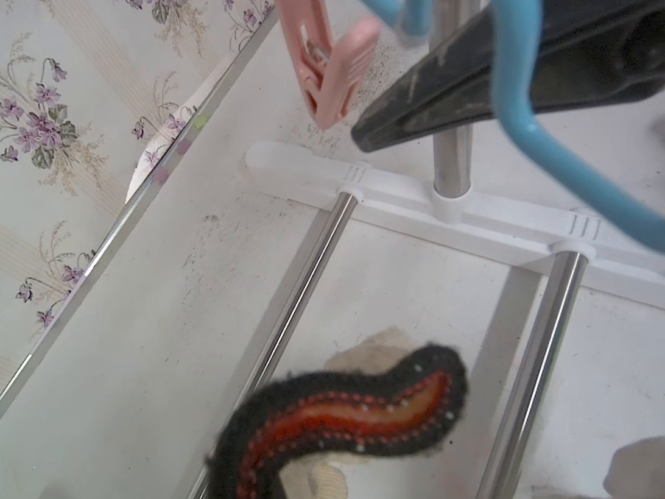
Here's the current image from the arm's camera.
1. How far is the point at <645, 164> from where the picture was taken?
354 mm.
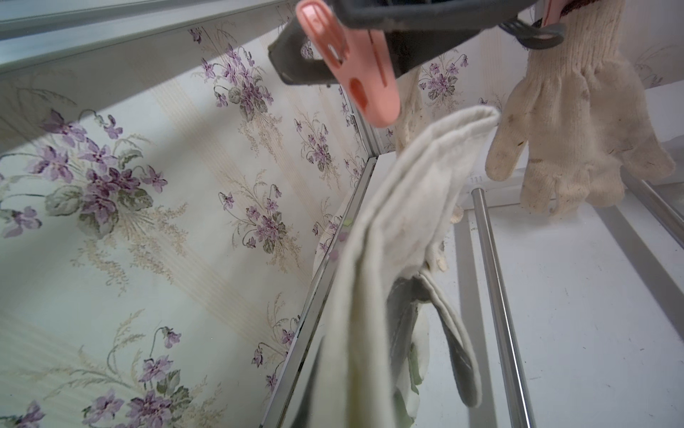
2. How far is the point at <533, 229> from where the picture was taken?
321 mm.
